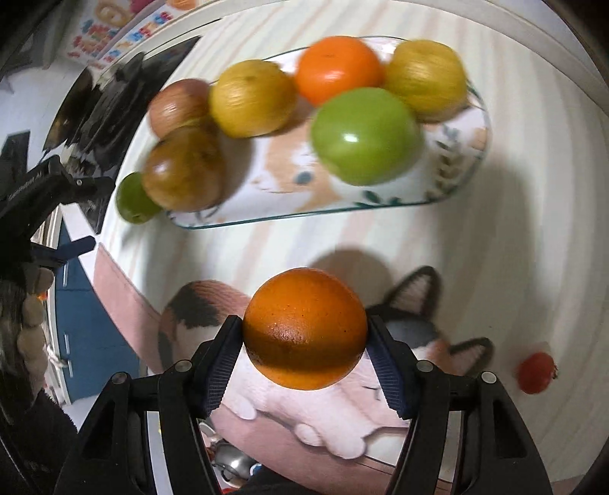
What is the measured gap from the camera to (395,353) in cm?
8.0

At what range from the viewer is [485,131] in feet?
0.328

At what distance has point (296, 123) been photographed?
14.7 centimetres

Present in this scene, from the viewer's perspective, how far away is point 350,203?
12.8cm

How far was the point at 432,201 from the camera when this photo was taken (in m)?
0.121

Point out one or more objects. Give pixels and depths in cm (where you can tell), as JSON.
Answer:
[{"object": "green apple", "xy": [365, 135], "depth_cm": 8.8}, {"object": "small red fruit", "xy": [537, 371]}, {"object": "glass fruit tray", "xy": [449, 187]}, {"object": "brown pear", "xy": [183, 171], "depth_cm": 11.0}]

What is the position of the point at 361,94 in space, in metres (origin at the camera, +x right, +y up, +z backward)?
(0.027, 0.076, -0.087)

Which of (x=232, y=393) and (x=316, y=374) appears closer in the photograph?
(x=316, y=374)

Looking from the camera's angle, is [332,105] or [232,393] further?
[232,393]

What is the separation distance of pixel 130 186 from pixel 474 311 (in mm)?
271

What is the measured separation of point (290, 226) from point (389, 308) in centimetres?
8.0

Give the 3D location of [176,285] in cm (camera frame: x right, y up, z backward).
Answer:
(-11.1, -2.3, -18.5)

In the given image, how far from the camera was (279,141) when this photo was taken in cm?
15.1

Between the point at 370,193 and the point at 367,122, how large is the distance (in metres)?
0.047

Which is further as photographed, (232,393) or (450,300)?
(232,393)

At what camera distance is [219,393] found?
74 millimetres

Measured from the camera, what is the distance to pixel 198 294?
0.176 metres

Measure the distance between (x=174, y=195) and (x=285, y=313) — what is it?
0.093m
